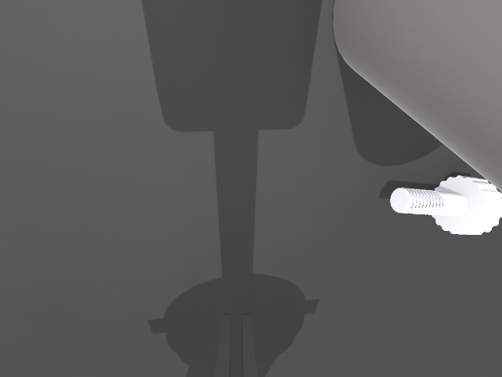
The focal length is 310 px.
(1) Please give the three-axis offset from the jaws to the bolt at (463,204). (Unit: centimeters) Return JSON. Count left and down and forward as positive.
Solution: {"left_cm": -9.0, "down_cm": -4.7, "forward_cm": 1.8}
(2) Determine the lateral and vertical displacement of the end effector required to align it with the cylinder at (478,86) in the tool frame. (Unit: centimeters) Return JSON. Use signs: + is left and down.
Solution: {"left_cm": -3.4, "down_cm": -10.5}
(3) Is the gripper going to be short of the spot at pixel (277,236) even after moving 6 cm in the direction it points? Return JSON.
Solution: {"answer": false}
